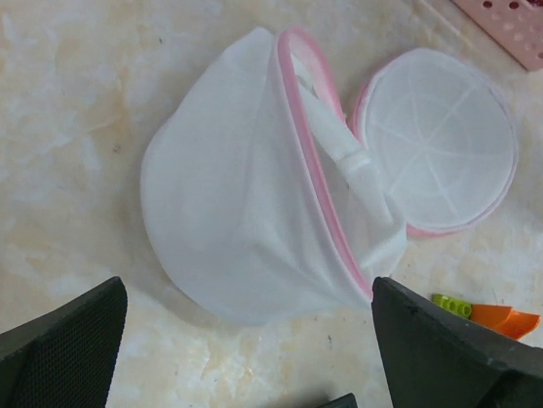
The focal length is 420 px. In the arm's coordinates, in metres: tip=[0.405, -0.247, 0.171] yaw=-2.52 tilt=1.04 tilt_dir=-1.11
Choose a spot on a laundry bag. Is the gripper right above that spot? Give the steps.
Laundry bag: at (275, 224)
Where the gripper would land: (203, 292)
Offset right in the picture: about 0.024 m
Offset up in the picture: about 0.030 m
Picture right, in the arm's axes = (cos(yaw), sin(yaw)) = (cos(-2.52), sin(-2.52)) = (-0.813, -0.582)
Picture up, in the arm's axes = (-sin(yaw), cos(yaw)) = (0.582, -0.813)
Move = offset right * picture right + offset up * picture up = 0.024 * (-0.813, -0.582) + 0.030 * (0.582, -0.813) = (-0.002, -0.038) m
Goal = tip + move = (0.405, -0.247) + (-0.002, -0.038) = (0.403, -0.285) m
Distance to move = sqrt((-0.002)^2 + (-0.038)^2) = 0.038 m
Lined up (within 0.02 m)? 0.038 >= 0.02, so no
